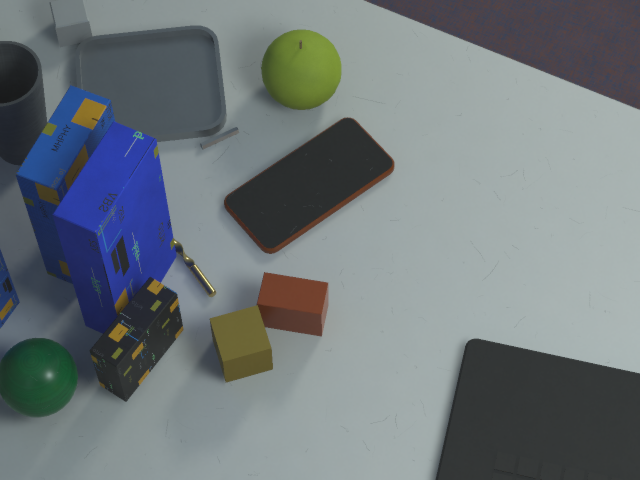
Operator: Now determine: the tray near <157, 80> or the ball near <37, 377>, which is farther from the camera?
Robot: The tray
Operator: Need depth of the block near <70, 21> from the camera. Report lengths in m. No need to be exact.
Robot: 1.5 m
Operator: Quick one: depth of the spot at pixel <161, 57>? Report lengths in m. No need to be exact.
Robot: 1.6 m
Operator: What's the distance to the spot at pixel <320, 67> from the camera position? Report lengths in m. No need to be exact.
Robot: 1.5 m
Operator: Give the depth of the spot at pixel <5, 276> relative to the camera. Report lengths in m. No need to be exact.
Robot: 1.4 m
